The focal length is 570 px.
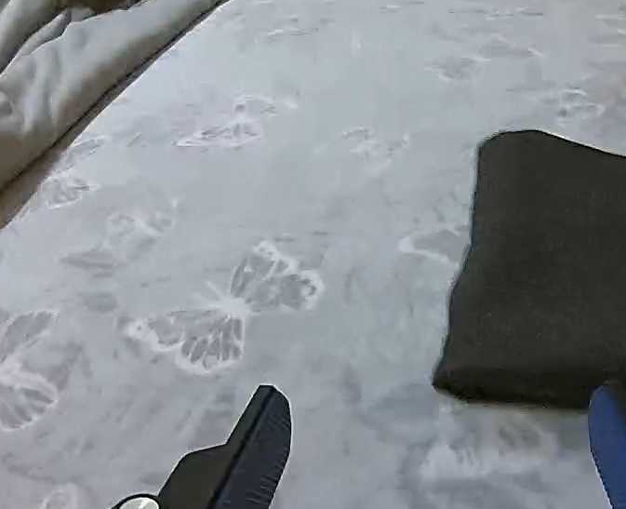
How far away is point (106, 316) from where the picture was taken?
0.371 meters

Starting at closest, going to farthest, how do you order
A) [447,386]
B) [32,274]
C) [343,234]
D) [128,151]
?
1. [447,386]
2. [343,234]
3. [32,274]
4. [128,151]

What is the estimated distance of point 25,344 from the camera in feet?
1.202

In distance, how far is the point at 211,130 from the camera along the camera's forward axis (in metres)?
0.559

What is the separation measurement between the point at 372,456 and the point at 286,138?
33.1 cm

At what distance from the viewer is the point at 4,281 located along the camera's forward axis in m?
0.437

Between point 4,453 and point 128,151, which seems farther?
point 128,151

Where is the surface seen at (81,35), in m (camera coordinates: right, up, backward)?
(-0.391, 0.343, -0.838)

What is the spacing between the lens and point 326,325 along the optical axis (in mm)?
320

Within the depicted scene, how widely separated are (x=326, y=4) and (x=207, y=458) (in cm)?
86.4

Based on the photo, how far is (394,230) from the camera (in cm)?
37.4

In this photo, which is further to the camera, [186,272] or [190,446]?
[186,272]

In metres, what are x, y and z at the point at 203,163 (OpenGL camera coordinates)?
(-0.100, 0.080, -0.510)

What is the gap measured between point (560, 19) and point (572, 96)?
23.7 cm

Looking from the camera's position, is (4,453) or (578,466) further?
(4,453)

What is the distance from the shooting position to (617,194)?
306 mm

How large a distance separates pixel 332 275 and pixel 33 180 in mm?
402

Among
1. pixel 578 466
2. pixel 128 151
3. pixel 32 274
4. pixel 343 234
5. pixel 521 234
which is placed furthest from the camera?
pixel 128 151

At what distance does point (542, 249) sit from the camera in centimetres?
28.0

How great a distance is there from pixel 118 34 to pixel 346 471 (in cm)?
77.8

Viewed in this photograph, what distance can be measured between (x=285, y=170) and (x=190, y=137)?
0.147m

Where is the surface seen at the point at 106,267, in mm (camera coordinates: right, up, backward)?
(-157, -10, -417)

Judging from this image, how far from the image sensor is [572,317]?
0.235 m
